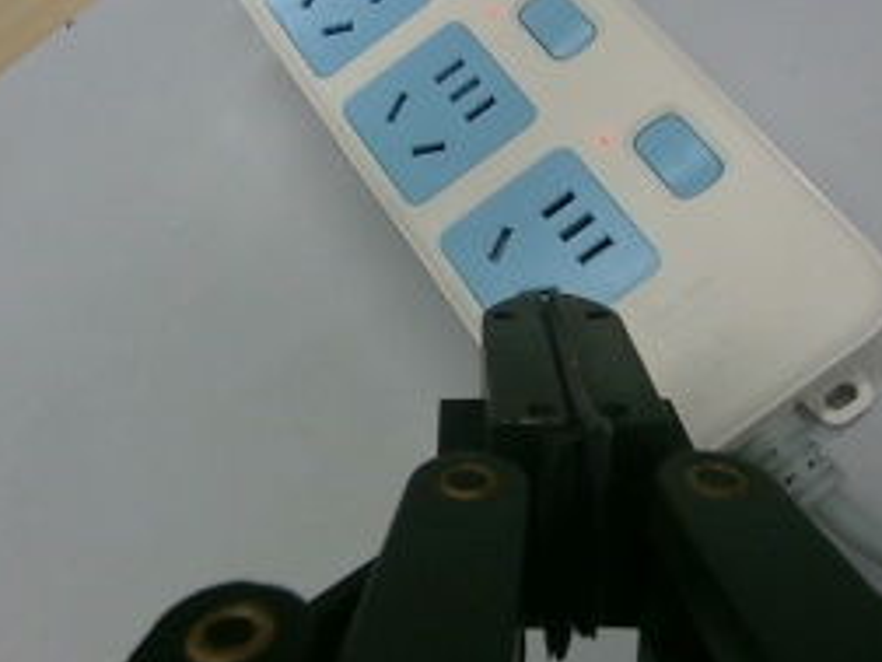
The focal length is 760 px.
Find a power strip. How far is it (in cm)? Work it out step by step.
Position in the image: (568, 169)
Endpoints: (436, 278), (671, 42)
Size in pixels = √((671 − 436)² + (278 − 42)²) = 333 px
Real size ≈ 7.1 cm
Depth = focal length × real size / size in pixels = 760 × 7.1 / 333 = 16.2 cm
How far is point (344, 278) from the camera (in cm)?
19.8
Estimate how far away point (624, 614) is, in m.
0.081
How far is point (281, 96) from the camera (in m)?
0.218
